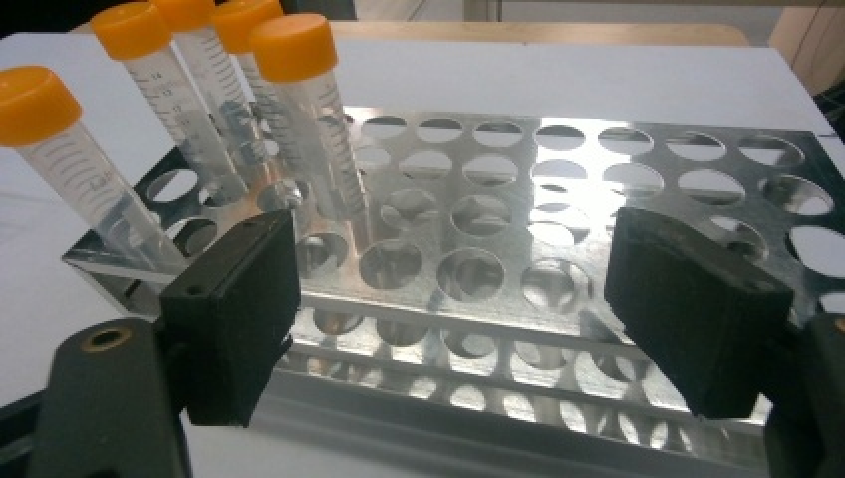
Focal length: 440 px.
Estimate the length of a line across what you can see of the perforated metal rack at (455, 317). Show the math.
Physical size ≈ 11.1 cm
Opposite edges: (480, 408), (498, 116)
Size in the image = √((498 - 480)² + (408 - 116)²) = 293 px
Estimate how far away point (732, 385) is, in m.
0.070
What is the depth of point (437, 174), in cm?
15.2
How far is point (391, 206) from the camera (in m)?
0.142
